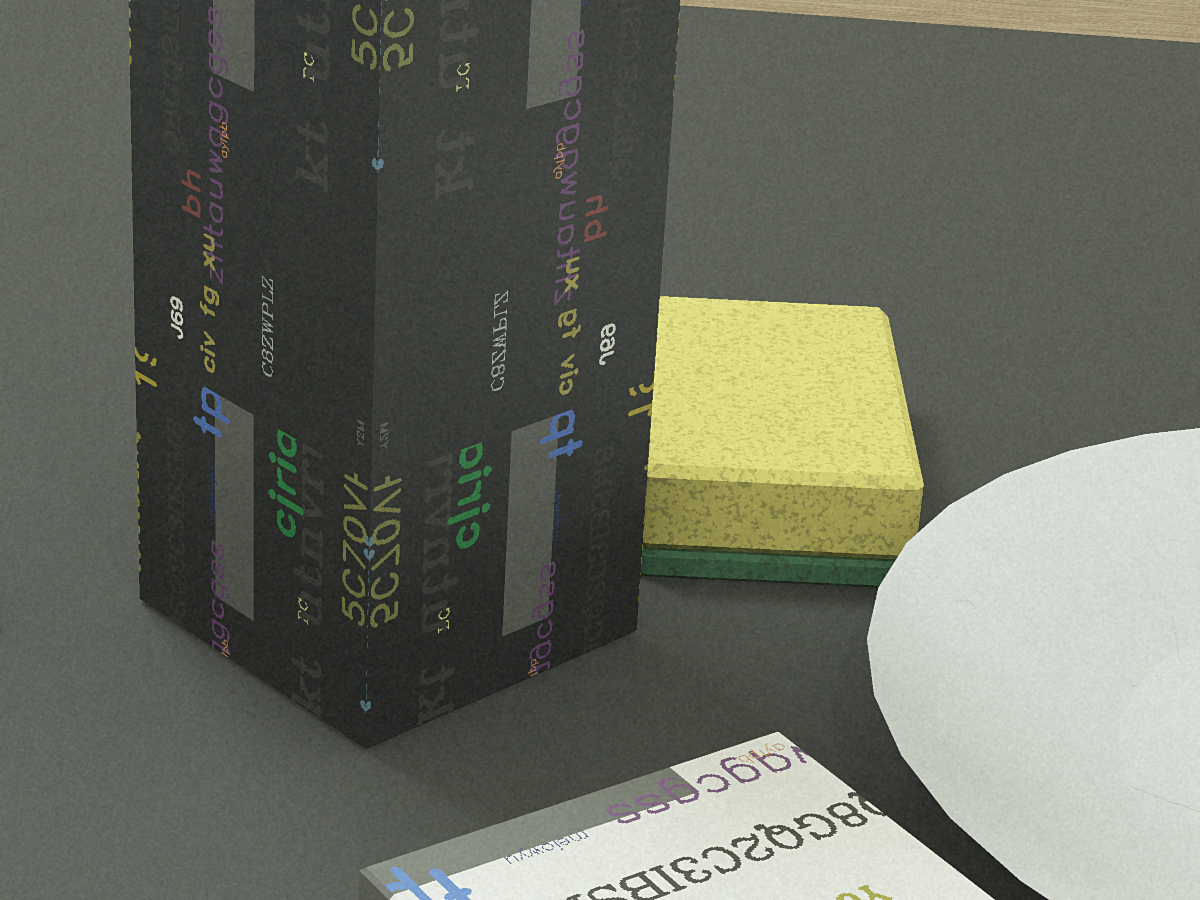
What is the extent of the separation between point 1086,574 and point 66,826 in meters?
0.202

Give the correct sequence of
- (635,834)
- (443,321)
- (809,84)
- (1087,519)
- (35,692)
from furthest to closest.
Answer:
1. (809,84)
2. (1087,519)
3. (35,692)
4. (443,321)
5. (635,834)

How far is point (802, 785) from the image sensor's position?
46.7 centimetres

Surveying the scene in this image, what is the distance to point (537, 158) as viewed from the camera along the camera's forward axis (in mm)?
497

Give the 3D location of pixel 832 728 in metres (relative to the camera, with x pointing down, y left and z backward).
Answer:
(0.051, -0.043, -0.538)

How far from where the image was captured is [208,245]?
1.686 feet

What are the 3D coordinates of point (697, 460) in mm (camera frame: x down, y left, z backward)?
(2, -19, -577)

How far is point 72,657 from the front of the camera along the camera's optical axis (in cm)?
54.5

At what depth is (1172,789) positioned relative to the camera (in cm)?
51.8

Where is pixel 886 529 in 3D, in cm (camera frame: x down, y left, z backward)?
(1.6, -5.6, -57.9)

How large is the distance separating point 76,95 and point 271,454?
0.321 metres

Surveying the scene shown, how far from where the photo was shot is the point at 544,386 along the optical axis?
0.520 meters

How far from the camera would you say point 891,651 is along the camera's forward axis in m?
0.521

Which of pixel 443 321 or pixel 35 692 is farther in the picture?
pixel 35 692

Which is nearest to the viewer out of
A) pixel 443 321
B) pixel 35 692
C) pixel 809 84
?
pixel 443 321

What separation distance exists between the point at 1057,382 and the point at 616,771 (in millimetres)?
201

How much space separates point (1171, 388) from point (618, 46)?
0.225m

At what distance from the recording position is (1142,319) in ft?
2.338

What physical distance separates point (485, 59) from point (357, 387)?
0.059 metres

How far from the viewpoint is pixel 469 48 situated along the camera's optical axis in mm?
477

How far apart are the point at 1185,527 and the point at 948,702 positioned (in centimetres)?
9.6

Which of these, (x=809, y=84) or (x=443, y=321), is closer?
(x=443, y=321)
